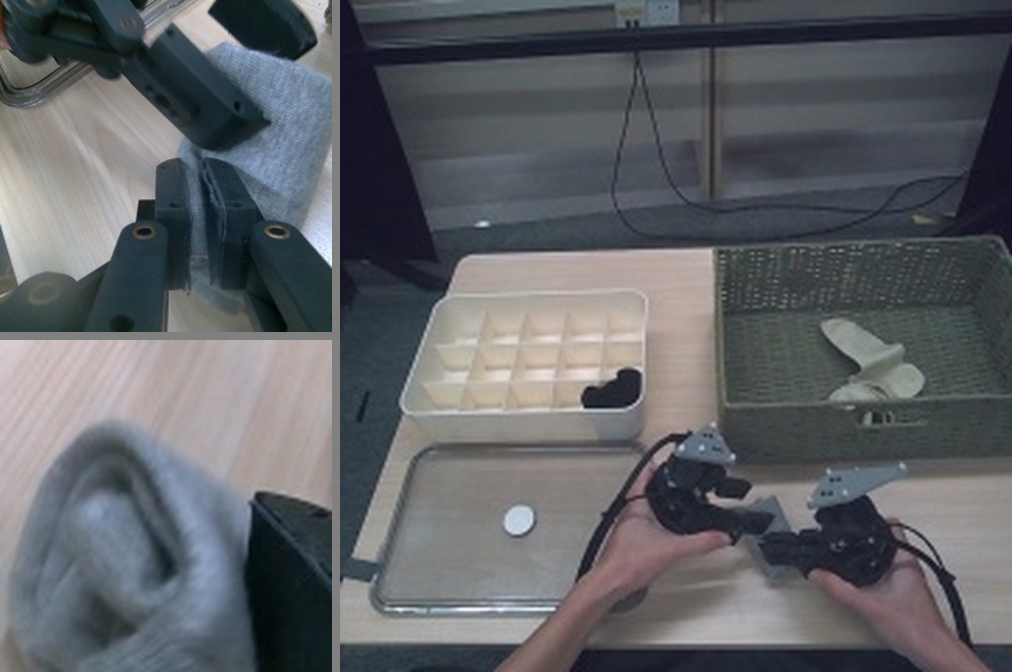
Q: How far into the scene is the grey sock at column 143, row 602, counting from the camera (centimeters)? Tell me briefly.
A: Looks like 9.6 centimeters.
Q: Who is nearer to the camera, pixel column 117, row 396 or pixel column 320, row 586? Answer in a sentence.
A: Pixel column 320, row 586 is closer to the camera.
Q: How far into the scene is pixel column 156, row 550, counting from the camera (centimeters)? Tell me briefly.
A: Close to 10.0 centimeters.
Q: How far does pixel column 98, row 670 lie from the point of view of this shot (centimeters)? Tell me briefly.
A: Estimated at 9.7 centimeters.
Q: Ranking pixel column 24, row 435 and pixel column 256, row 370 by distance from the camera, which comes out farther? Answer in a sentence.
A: Pixel column 256, row 370 is the farther one.
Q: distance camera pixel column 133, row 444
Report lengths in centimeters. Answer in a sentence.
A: The camera is 9.9 centimeters from pixel column 133, row 444.
